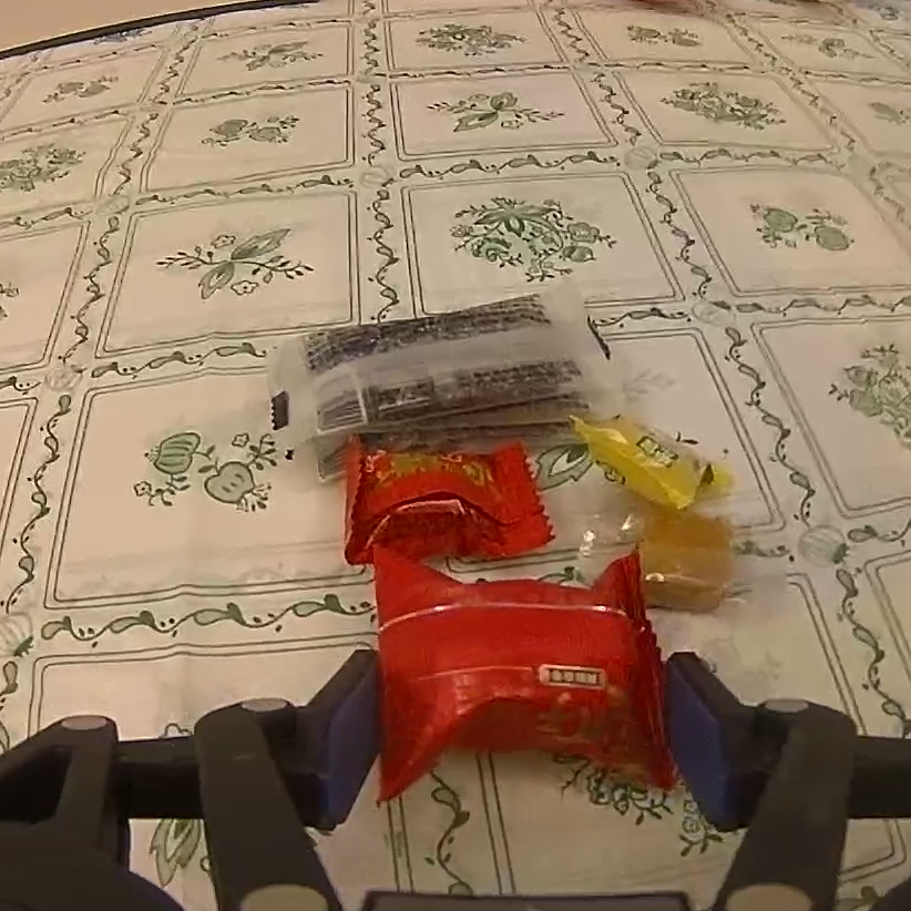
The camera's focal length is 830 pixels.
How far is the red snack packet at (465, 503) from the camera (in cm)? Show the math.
Actual size ~ 4.5 cm
Endpoints: (347, 501), (542, 505)
Size in pixels = sqrt((542 - 347)**2 + (505 - 501)**2) = 195 px
Distance from the camera = focal length * actual size / size in pixels = 830 * 4.5 / 195 = 19.2 cm
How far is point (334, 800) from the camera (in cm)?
10.2
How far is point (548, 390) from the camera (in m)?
0.203
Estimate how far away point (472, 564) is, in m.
0.189
